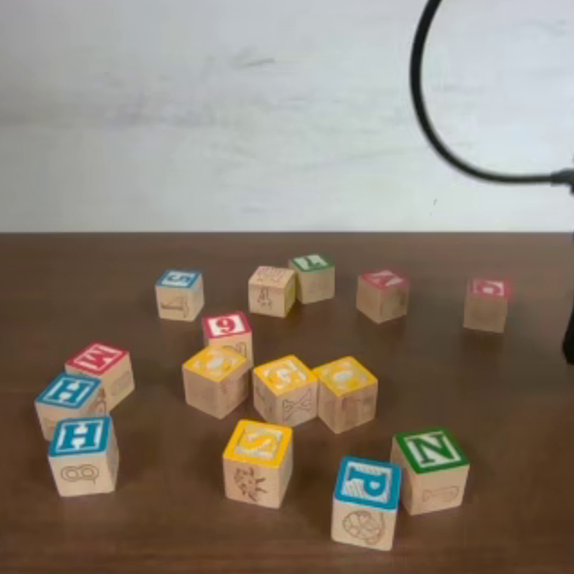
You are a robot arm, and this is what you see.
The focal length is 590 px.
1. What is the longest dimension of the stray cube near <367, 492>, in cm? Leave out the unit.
4
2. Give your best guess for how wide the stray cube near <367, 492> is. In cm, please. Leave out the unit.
3
